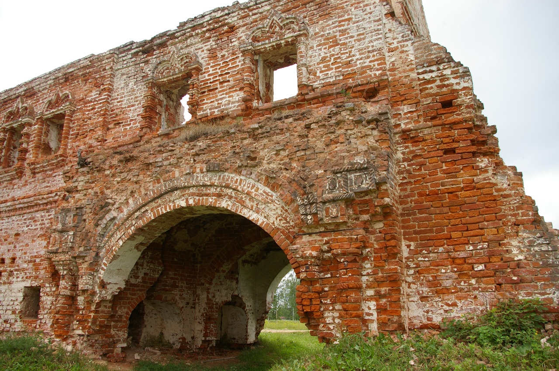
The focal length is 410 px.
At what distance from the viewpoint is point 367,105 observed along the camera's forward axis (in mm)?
5613

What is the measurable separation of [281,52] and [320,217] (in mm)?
3393

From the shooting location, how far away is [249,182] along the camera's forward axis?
19.1 feet

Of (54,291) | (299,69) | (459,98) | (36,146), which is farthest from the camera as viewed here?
(36,146)

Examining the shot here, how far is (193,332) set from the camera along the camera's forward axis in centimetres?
845

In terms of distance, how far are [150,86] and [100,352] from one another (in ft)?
15.6

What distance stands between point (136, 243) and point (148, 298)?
1787 millimetres

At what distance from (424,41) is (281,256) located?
5.99 m

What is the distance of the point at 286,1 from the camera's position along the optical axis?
6.96 metres

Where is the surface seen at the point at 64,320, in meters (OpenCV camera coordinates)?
(-3.50, 2.20, 6.70)

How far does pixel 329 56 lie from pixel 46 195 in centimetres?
655

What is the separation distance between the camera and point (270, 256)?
9992mm

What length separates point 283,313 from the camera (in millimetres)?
34531

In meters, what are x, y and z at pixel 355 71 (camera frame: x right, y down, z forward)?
(1.10, -1.65, 5.96)

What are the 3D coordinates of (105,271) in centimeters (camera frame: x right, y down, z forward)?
(-281, 139, 665)

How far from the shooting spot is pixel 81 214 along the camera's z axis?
7188 millimetres

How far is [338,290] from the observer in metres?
4.79

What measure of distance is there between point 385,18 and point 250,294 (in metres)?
6.69

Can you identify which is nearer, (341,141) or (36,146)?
(341,141)

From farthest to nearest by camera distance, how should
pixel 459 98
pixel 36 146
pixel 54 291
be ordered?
pixel 36 146 → pixel 54 291 → pixel 459 98

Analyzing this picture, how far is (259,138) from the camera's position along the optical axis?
6.05m

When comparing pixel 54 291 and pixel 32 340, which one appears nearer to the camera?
pixel 32 340

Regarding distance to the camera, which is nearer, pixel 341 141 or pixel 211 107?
pixel 341 141
